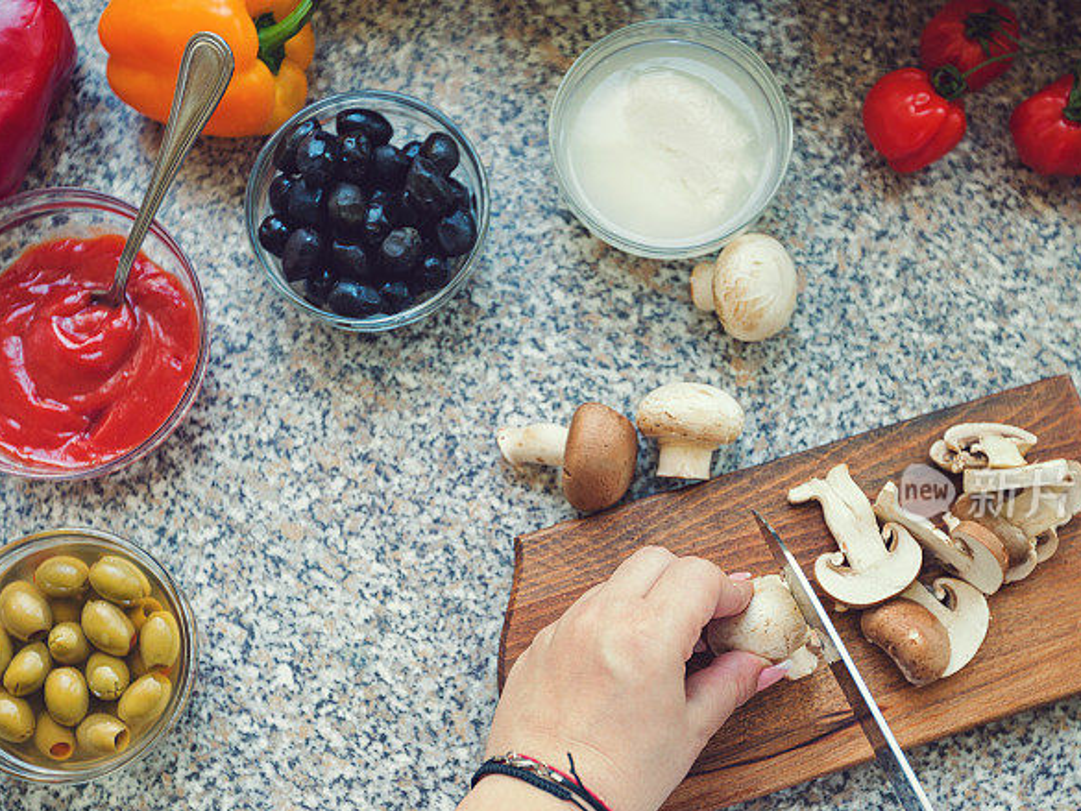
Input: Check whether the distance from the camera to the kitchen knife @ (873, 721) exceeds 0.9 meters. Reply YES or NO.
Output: NO
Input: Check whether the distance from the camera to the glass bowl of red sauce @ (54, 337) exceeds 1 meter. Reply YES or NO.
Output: NO
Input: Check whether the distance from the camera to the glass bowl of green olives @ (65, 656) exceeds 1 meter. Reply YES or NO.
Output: NO
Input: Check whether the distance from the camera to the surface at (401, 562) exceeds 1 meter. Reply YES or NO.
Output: NO
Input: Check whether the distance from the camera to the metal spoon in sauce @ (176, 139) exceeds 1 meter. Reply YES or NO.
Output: NO
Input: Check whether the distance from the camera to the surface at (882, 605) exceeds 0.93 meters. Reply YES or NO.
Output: NO
